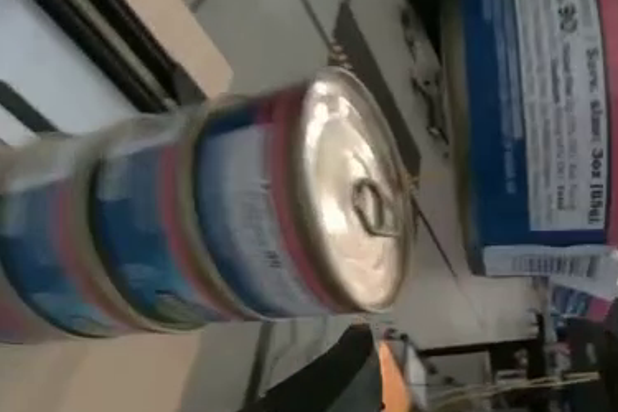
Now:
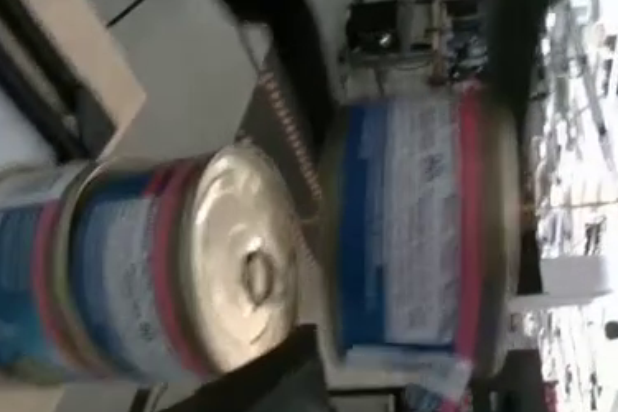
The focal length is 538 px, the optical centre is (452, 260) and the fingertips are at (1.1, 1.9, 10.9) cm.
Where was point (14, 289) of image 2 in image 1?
[147, 231]
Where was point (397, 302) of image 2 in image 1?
[541, 181]
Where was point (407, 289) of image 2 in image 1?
[552, 164]
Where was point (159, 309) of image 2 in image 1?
[283, 239]
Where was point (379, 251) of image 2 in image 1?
[516, 123]
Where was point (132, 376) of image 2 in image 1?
[264, 311]
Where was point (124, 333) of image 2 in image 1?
[252, 267]
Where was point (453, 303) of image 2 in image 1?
[603, 178]
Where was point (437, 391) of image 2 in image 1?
[585, 291]
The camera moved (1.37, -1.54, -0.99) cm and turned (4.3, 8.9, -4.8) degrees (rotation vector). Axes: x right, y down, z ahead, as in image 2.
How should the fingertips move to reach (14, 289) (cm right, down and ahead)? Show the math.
Match in image 1: (147, 231)
Lens distortion: small
With the camera's turn undone = (147, 231) rotated by (-4.3, -8.9, 4.8) degrees = (28, 239)
Disparity in y = 239 - 289 = -50 px
Pixels from centre = 239 - 260 = -21 px
Depth = (focal length * move down - pixels from centre * move ahead) / disparity = (538 * (-1.54) - (-21) * (-0.99)) / (-50) = (-828.52 - 20.79) / (-50) = -849.31 / (-50) = 17.0 cm
Right of the camera ~ -14.1 cm
Down from the camera ~ 0.9 cm
Offset = (right, down, depth) - fingertips = (-14.1, 0.9, 17.0) - (1.1, 1.9, 10.9) = (-15.2, -1.0, 6.1) cm
Between the fingers? no
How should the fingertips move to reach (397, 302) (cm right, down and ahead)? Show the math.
Match in image 1: (541, 181)
Lens distortion: small
With the camera's turn undone = (541, 181) rotated by (-4.3, -8.9, 4.8) degrees = (461, 227)
Disparity in y = 227 - 302 = -75 px
Pixels from centre = 227 - 260 = -33 px
Depth = (focal length * move down - pixels from centre * move ahead) / disparity = (538 * (-1.54) - (-33) * (-0.99)) / (-75) = (-828.52 - 32.67) / (-75) = -861.19 / (-75) = 11.5 cm
Right of the camera = (x - centre x) * depth / focal length = (397 - 452) * 11.5 / 538 = -1.2 cm
Down from the camera = (y - centre y) * depth / focal length = (302 - 260) * 11.5 / 538 = 0.9 cm
Offset = (right, down, depth) - fingertips = (-1.2, 0.9, 11.5) - (1.1, 1.9, 10.9) = (-2.3, -1.0, 0.6) cm
Between the fingers? maybe
